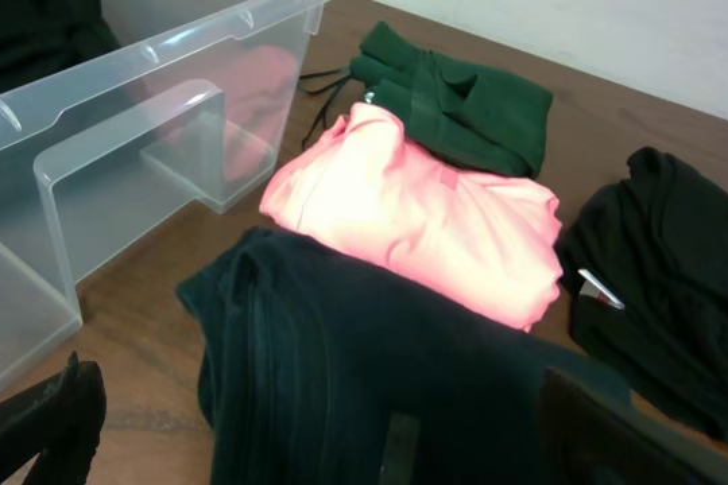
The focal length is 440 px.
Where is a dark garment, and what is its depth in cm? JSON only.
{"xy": [345, 356], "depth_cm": 17.9}
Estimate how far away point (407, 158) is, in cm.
27.9
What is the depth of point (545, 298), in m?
0.23
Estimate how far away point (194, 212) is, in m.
0.28
